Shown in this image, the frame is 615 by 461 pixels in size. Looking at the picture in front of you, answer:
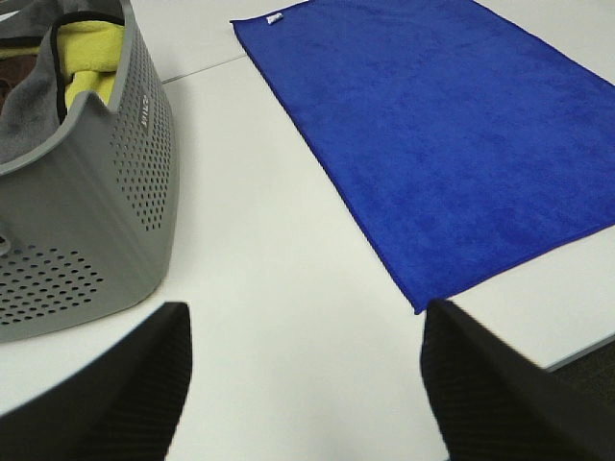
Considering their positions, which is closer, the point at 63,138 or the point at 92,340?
the point at 63,138

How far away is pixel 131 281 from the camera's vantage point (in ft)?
1.371

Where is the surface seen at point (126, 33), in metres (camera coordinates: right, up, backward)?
(-0.178, 0.175, -0.474)

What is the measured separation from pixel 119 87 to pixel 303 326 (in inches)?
10.27

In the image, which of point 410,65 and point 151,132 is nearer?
point 151,132

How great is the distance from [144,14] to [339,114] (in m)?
0.498

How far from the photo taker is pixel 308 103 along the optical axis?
61.3 centimetres

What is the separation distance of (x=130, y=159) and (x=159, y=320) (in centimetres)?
34.3

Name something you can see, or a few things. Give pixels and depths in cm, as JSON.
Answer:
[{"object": "yellow-green cloth", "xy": [86, 58], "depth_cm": 50.2}]

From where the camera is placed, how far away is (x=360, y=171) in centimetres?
51.6

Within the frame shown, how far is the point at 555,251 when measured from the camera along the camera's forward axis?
41.7cm

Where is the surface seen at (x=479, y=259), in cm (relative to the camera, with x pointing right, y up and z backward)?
(15.3, -4.4, -42.1)

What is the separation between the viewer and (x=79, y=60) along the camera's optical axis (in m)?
0.498

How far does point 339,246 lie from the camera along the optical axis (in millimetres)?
457

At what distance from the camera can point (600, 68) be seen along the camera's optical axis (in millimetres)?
569

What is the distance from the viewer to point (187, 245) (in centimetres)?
48.9

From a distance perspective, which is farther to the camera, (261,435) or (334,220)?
(334,220)

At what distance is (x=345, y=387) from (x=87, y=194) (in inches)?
9.45
